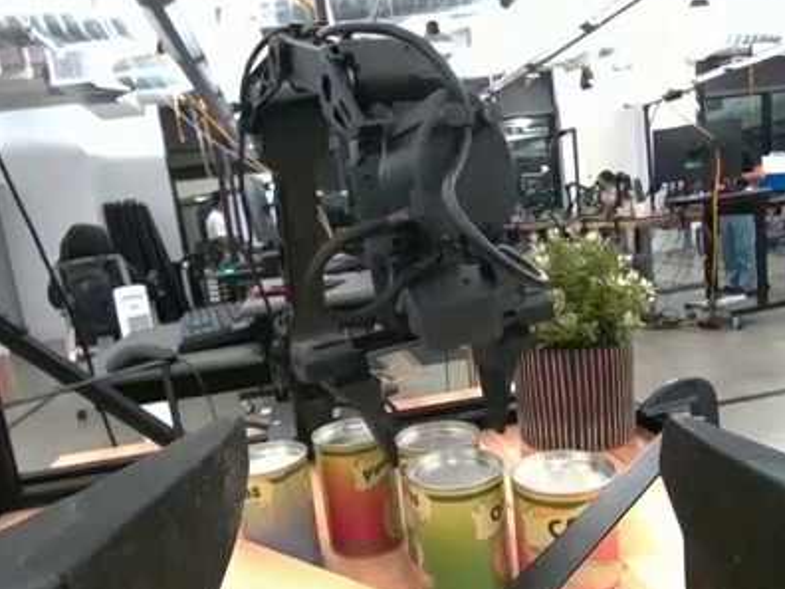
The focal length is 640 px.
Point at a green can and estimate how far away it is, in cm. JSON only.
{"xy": [454, 476], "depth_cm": 43.4}
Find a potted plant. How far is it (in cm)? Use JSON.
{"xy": [573, 377], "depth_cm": 66.9}
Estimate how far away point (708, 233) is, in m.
4.339
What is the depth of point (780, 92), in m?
5.333
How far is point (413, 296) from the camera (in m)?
0.382
